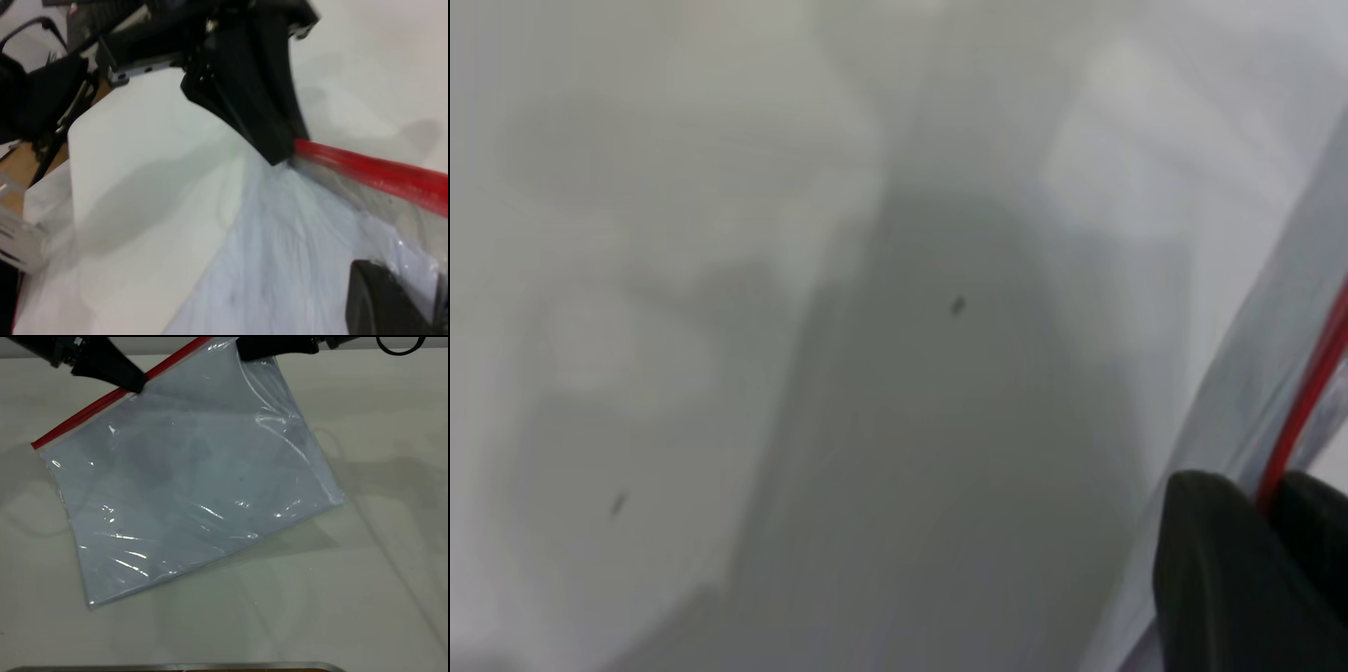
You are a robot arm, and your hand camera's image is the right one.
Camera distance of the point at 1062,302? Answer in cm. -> 34.8 cm.
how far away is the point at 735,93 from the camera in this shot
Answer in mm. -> 292 mm.
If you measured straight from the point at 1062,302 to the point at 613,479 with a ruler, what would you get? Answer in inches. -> 7.5 in.
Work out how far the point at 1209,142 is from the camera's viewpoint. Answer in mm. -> 437 mm.
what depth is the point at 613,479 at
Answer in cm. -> 23.3 cm.
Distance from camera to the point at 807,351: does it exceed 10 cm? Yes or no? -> Yes.
